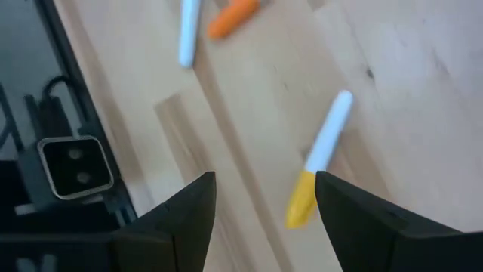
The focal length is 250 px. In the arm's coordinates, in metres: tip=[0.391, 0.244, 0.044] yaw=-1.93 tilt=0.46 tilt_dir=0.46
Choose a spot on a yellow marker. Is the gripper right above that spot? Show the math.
Yellow marker: at (319, 160)
Spot straight below the gripper: (285, 161)
Gap right in the image ~ 0.020 m
Gap up in the image ~ 0.003 m
Image right, in the arm's axes = (cos(yaw), sin(yaw)) = (cos(-1.93), sin(-1.93)) = (-0.352, -0.936)
Image up, in the arm's axes = (-sin(yaw), cos(yaw)) = (0.936, -0.352)
Move = gap right * image right + gap up * image up = 0.020 * (-0.352, -0.936) + 0.003 * (0.936, -0.352) = (-0.004, -0.020) m
Goal = tip + move = (0.391, 0.244) + (-0.004, -0.020) = (0.387, 0.224) m
Length of the move = sqrt((-0.004)**2 + (-0.020)**2) = 0.02040 m
Lined up (within 0.02 m)? 0.02040 >= 0.02, so no
